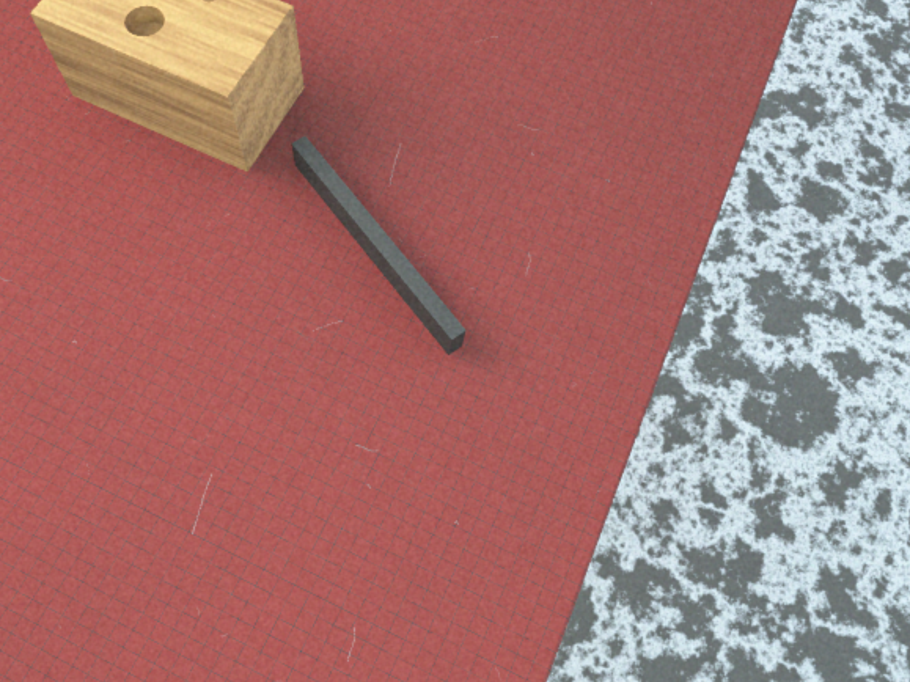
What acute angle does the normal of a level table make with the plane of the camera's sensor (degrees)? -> about 67 degrees
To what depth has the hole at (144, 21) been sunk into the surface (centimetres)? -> about 1.2 cm
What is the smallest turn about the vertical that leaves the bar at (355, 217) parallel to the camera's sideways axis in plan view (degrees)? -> about 52 degrees
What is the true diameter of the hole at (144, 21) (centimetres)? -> about 2.1 cm
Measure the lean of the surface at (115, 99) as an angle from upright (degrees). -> about 0 degrees
